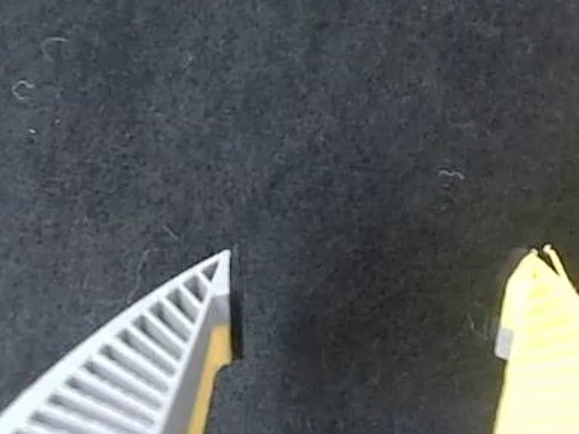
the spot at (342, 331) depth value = 14.2 cm
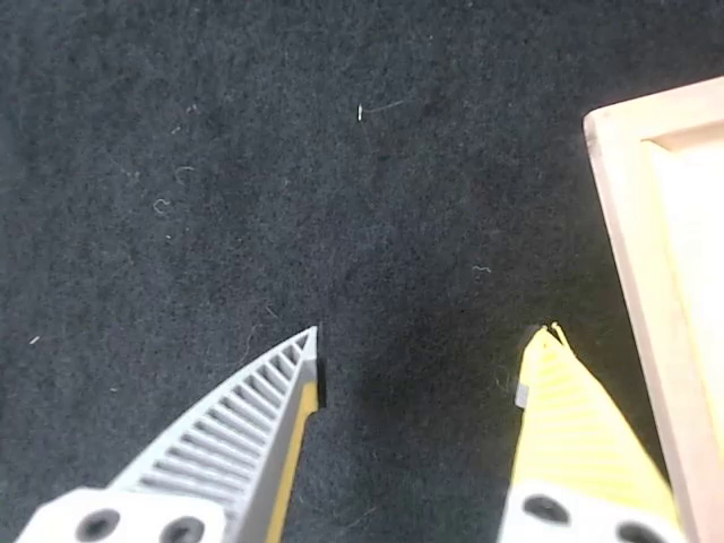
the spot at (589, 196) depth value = 13.5 cm
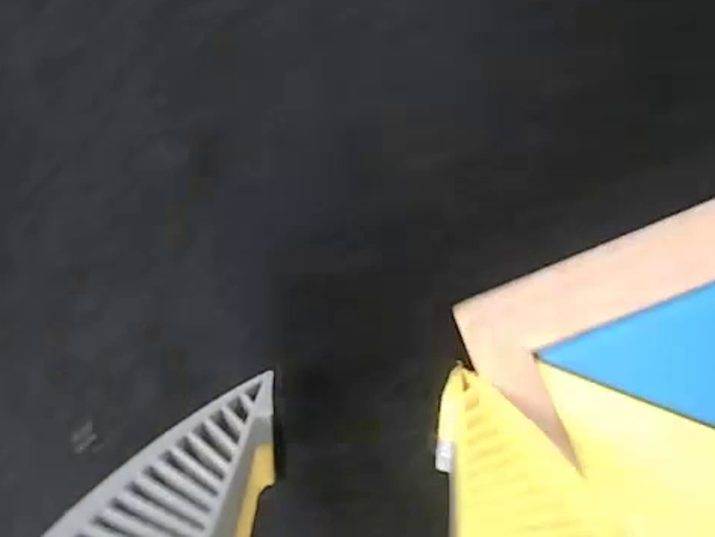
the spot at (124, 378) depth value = 12.3 cm
